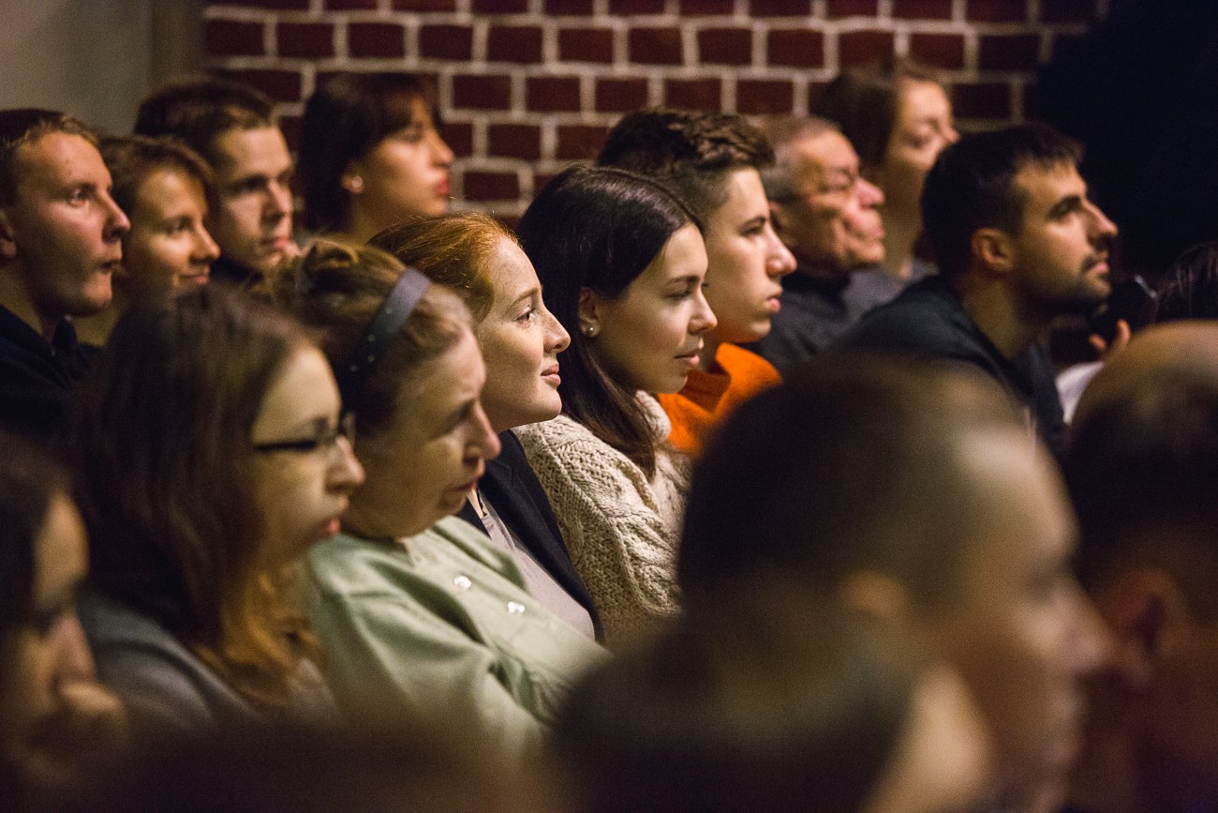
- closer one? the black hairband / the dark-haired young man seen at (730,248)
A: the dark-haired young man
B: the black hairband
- B
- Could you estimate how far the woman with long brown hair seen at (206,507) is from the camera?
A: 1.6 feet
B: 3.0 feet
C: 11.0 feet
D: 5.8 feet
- D
